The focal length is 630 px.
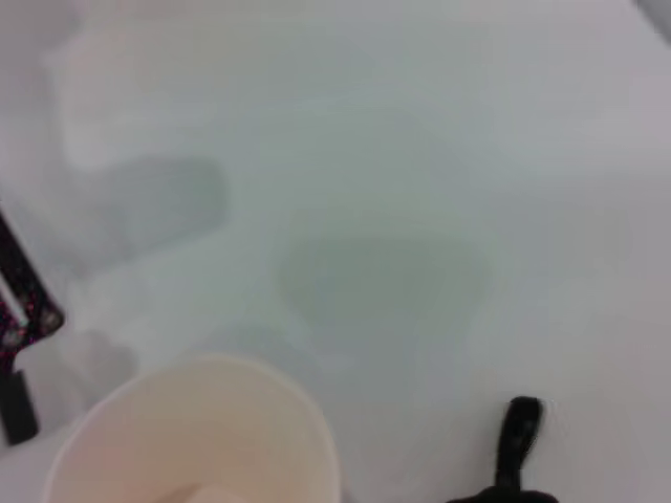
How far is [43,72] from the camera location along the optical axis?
0.358 m

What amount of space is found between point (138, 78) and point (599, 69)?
312 mm

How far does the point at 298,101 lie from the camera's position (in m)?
0.381

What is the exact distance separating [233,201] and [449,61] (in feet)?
0.635

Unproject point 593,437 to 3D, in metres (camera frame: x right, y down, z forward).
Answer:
(0.112, 0.082, 0.286)

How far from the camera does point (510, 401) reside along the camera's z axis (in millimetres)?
289

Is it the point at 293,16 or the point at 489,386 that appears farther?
the point at 293,16

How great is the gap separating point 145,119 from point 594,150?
27.2 cm

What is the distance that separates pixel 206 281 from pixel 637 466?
0.210 m

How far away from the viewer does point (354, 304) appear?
30.5 cm

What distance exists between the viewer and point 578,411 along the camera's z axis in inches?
11.51

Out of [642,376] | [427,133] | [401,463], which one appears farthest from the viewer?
[427,133]

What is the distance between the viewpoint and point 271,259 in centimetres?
31.1

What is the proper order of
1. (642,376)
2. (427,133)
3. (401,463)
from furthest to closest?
1. (427,133)
2. (642,376)
3. (401,463)

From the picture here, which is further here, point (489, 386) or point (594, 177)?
point (594, 177)

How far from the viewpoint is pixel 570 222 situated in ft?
1.187

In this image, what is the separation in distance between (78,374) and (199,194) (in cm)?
10.9

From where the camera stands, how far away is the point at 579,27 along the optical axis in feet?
1.576

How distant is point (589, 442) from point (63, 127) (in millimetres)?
302

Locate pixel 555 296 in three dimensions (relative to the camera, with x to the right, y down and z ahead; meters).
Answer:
(0.109, 0.022, 0.329)

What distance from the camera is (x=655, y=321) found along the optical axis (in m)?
0.331

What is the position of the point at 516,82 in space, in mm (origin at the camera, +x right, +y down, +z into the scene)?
(116, -115, 429)
